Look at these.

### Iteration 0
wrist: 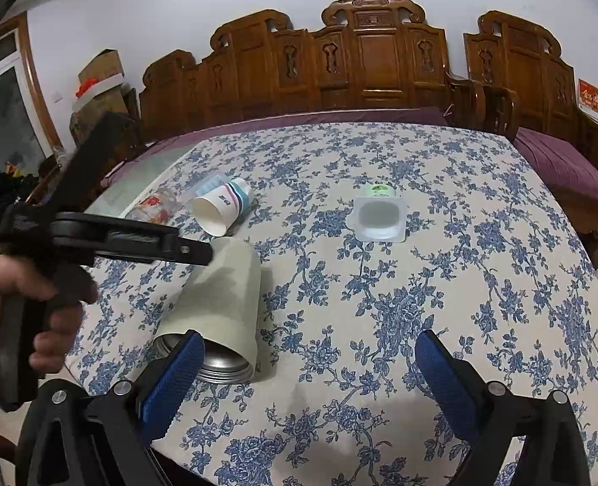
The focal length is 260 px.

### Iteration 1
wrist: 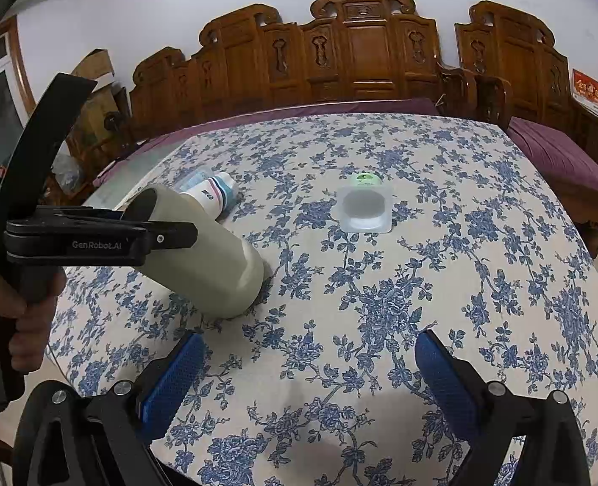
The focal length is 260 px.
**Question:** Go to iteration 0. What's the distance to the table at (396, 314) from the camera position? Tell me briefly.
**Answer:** Looks like 24.1 cm.

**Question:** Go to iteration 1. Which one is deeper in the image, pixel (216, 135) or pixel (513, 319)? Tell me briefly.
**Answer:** Farther: pixel (216, 135)

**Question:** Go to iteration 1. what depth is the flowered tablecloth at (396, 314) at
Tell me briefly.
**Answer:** About 22.7 cm.

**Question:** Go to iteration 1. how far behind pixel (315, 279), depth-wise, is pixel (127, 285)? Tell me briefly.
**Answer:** by 6.1 cm

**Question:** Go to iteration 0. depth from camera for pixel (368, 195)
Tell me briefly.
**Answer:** It's roughly 31.4 cm from the lens.

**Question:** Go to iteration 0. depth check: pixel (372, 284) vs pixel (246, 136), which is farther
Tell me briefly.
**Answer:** Pixel (246, 136) is deeper.

